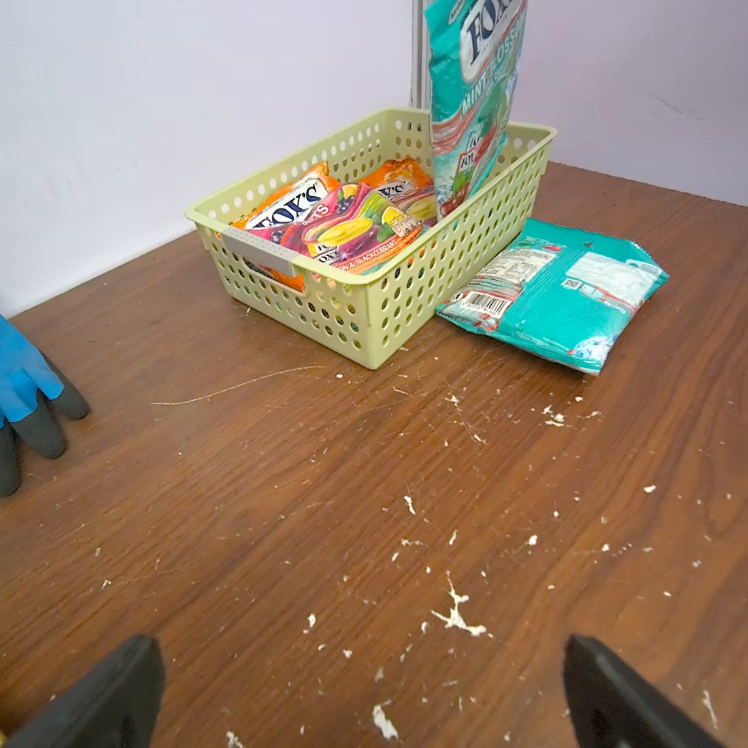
If the image were mistakenly rotated 180 degrees, which side of centre would the teal glossy candy packet at (556, 294) land on, right or left? Answer: left
If columns are counted from the image's right edge, is the orange packet at (287, 209)'s column number minus the teal glossy candy packet at (556, 294)'s negative or positive? Answer: positive
